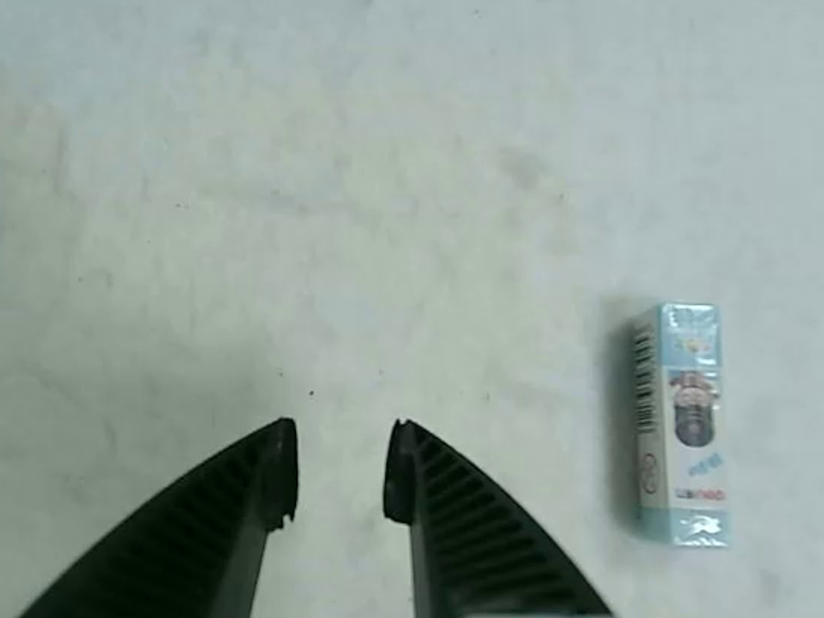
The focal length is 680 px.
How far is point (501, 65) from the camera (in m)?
0.201
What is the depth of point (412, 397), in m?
0.181
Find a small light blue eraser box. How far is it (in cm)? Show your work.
Pixel: (678, 364)
Edges: (676, 304), (686, 544)
Size in pixels = √((686 − 676)² + (544 − 304)²) = 240 px
Real size ≈ 5.9 cm
Distance from the camera = focal length × real size / size in pixels = 680 × 5.9 / 240 = 16.7 cm
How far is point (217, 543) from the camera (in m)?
0.096
